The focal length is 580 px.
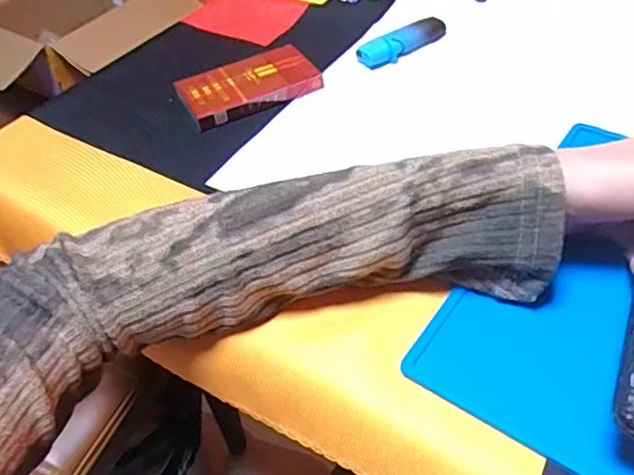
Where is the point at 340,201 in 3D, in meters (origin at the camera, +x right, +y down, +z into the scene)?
(0.011, -0.017, 0.276)

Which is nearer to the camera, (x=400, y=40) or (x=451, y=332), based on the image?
(x=451, y=332)

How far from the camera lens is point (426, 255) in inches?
11.52

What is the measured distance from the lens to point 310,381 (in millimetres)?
281

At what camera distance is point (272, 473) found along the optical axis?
3.359 feet

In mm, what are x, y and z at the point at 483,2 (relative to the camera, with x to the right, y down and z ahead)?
(153, -216, 534)

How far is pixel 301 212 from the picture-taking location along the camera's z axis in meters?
0.28

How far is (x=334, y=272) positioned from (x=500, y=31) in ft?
1.04

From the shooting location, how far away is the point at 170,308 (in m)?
0.28

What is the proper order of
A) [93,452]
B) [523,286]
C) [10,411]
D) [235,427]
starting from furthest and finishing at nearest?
[235,427] → [93,452] → [523,286] → [10,411]

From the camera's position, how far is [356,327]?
0.29 m

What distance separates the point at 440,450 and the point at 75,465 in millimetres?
470

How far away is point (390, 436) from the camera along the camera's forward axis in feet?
0.87

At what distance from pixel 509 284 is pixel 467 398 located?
0.199 ft

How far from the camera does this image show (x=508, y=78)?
1.466 feet

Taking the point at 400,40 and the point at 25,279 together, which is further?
the point at 400,40

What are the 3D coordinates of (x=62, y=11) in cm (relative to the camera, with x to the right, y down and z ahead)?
(-51.3, -45.6, 117.2)

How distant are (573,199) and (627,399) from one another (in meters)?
0.09

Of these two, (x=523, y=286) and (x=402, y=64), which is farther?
(x=402, y=64)

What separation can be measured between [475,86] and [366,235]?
0.23 metres

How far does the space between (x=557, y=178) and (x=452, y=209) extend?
4.9 centimetres

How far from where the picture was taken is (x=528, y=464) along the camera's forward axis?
240 mm

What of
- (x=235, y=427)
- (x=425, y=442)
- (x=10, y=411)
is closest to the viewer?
(x=10, y=411)
